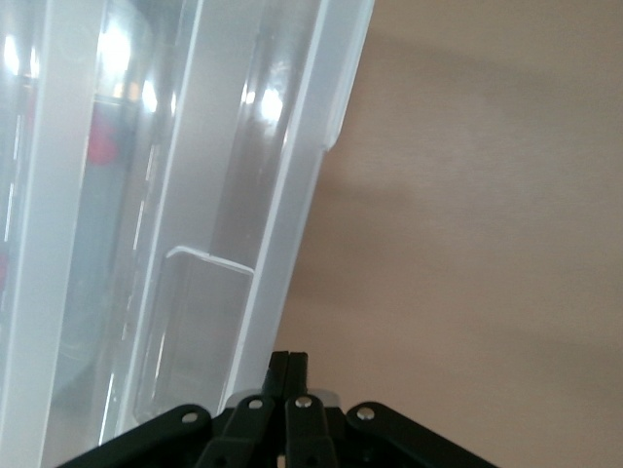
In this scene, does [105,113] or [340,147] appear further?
[340,147]

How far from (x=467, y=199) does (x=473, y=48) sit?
11.1cm

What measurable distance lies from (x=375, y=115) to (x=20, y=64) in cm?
21.8

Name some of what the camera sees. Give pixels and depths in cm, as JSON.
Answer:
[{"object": "ribbed lid", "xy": [291, 194], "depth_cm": 14.1}]

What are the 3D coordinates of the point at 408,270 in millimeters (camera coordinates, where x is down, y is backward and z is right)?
(28, -306, 77)

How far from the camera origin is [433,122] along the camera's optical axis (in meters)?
0.286

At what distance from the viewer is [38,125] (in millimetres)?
145

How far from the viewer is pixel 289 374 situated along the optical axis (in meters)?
0.138

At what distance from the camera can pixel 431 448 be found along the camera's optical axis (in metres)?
0.094

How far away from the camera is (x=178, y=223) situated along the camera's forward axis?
183 millimetres

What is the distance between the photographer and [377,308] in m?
0.314

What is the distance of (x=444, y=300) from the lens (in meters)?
0.305

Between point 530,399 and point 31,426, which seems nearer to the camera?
point 31,426

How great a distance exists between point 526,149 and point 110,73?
27.9cm

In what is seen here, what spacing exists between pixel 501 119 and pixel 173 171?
0.237 m

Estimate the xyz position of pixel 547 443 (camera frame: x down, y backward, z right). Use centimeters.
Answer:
(17.2, -31.0, 19.4)

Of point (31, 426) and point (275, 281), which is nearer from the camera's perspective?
point (275, 281)

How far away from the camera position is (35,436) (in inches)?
7.08
